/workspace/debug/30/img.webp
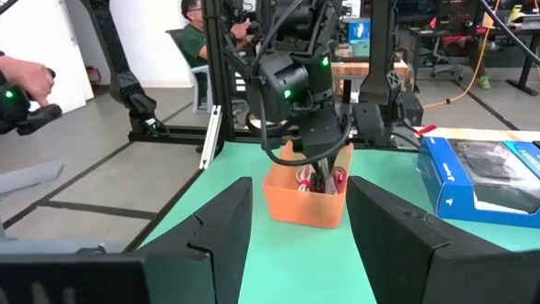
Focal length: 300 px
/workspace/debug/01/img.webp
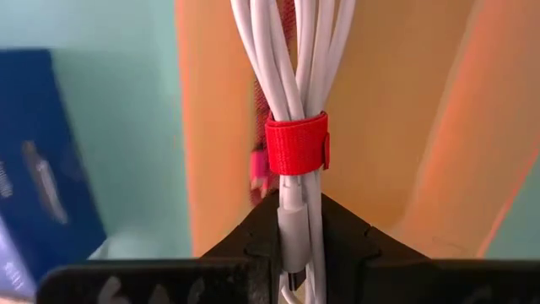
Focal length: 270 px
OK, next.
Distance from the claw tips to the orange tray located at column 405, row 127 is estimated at 0.10 metres.
